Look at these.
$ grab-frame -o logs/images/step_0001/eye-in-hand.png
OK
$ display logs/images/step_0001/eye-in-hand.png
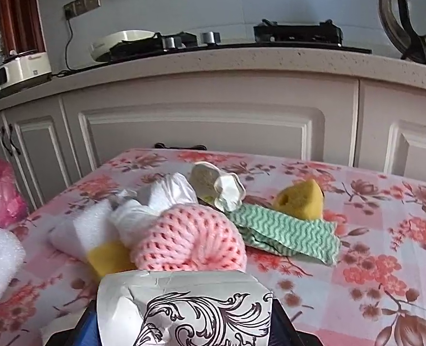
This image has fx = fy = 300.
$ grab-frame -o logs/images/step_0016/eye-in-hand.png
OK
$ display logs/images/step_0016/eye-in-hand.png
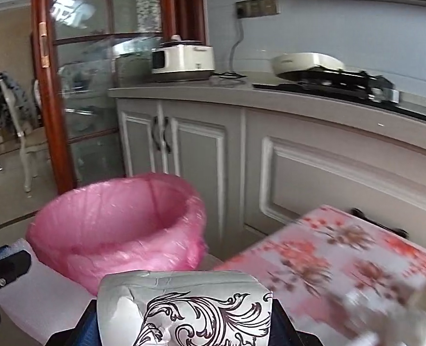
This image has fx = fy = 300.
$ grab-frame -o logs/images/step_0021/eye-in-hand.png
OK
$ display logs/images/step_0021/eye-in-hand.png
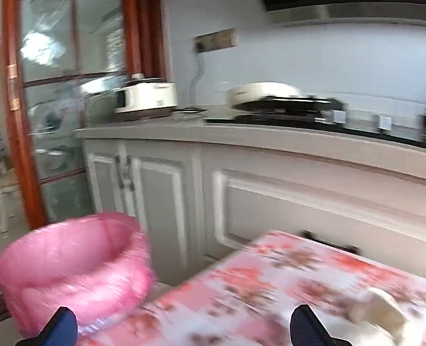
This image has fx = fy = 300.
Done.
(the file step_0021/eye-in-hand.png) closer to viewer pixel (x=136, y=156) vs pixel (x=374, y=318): pixel (x=374, y=318)
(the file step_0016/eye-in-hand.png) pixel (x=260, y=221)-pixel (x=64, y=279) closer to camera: pixel (x=64, y=279)
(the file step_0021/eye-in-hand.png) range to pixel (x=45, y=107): 128 cm
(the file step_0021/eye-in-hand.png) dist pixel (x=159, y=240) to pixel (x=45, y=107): 90 cm
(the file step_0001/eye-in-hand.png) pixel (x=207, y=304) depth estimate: 10 cm
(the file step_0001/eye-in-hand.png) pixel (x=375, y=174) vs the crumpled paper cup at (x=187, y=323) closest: the crumpled paper cup at (x=187, y=323)
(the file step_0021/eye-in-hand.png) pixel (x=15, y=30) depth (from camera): 106 cm
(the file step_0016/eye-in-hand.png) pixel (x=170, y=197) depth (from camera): 47 cm
